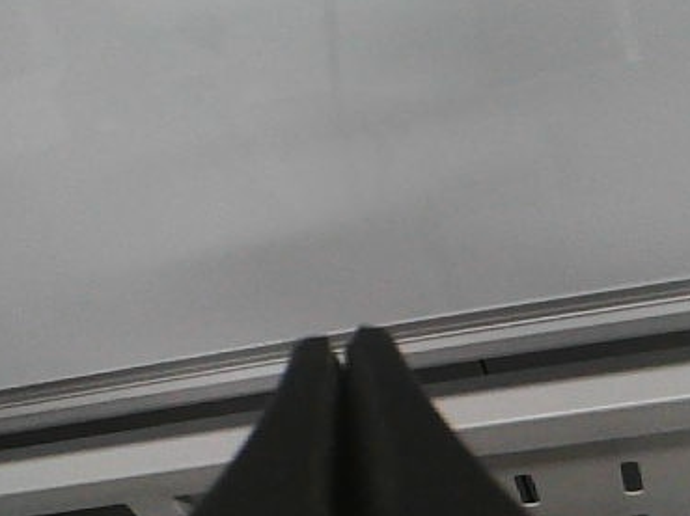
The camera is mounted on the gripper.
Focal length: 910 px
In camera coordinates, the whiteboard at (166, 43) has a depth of 24.8cm.
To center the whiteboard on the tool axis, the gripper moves 4.7cm to the left and 1.2cm up.
